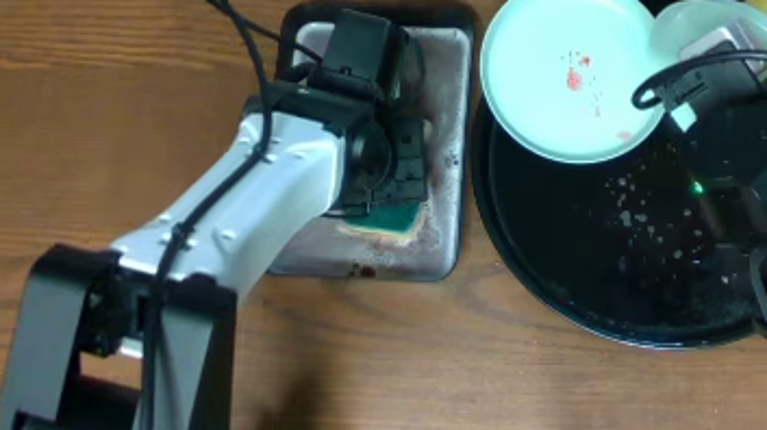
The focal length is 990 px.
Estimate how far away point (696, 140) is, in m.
0.557
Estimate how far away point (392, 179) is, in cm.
80.7
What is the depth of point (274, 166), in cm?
56.9
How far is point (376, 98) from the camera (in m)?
0.726
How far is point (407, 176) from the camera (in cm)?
81.2
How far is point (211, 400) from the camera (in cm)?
45.8
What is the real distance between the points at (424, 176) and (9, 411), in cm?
40.5
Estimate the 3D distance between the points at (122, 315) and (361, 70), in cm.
27.3
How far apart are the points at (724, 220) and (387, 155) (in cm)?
31.0
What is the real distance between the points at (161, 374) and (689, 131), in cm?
30.5
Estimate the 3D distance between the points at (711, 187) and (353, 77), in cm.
28.2
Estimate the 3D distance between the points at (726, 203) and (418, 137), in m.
0.336
